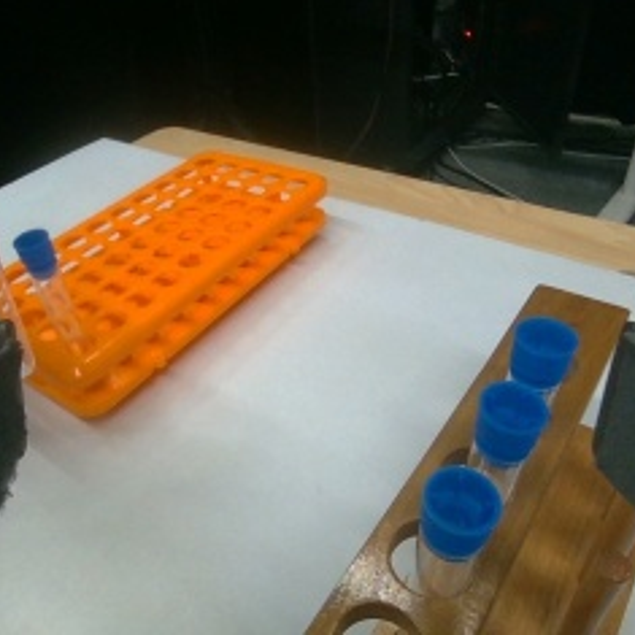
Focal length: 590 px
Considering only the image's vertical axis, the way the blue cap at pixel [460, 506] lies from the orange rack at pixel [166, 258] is down.
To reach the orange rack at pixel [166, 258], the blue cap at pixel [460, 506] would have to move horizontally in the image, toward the left.
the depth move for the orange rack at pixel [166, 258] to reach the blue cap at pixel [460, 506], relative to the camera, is closer
